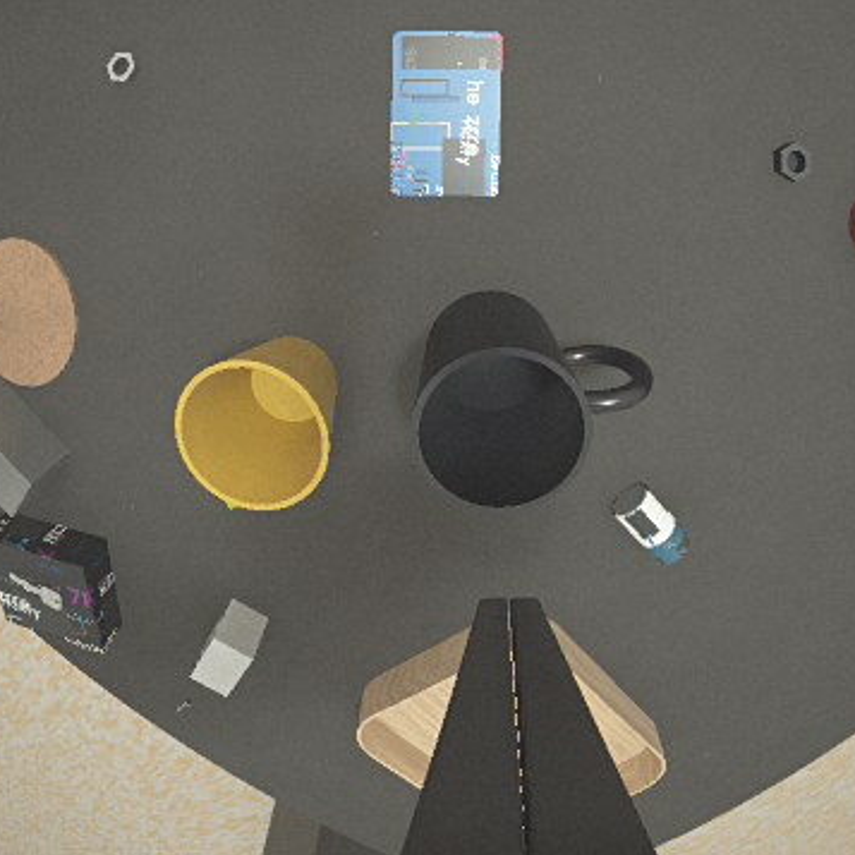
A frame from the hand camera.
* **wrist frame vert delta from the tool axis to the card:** up: 12.7 cm
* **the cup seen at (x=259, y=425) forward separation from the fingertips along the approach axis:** 17.4 cm
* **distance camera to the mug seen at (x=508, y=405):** 33.6 cm
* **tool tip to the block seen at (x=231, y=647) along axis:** 14.2 cm
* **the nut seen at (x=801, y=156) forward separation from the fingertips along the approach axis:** 19.5 cm
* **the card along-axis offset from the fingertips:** 19.9 cm
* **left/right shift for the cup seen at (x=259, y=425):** left: 12.6 cm
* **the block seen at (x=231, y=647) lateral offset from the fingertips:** left: 16.5 cm
